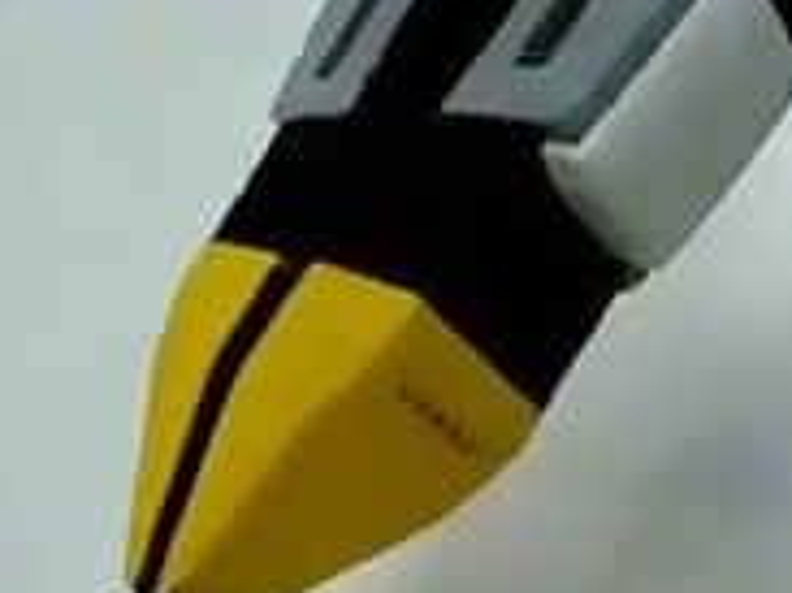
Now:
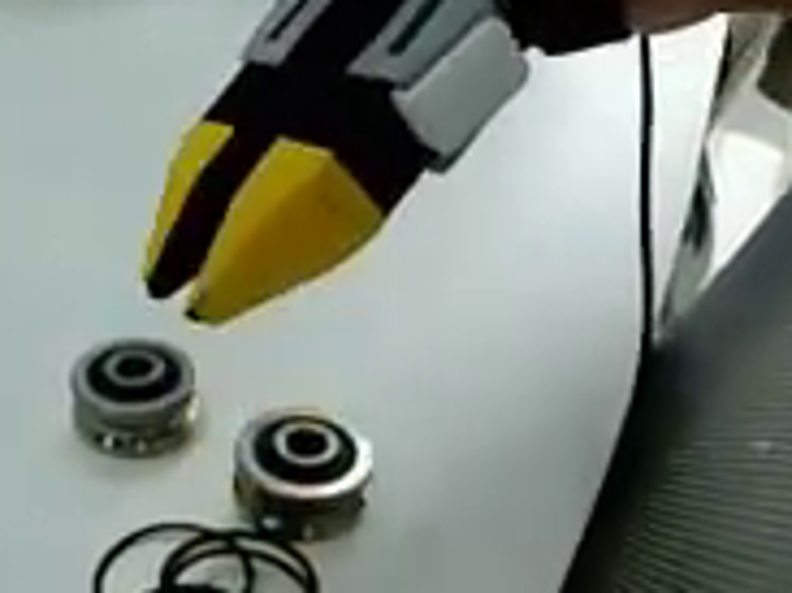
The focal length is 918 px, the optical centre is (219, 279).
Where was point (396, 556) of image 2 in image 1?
out of view
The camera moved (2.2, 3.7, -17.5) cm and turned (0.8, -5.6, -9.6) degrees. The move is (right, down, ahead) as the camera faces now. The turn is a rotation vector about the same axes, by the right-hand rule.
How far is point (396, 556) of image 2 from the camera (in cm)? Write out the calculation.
In image 1: out of view, so can't triangulate
Depth ≈ 25.7 cm
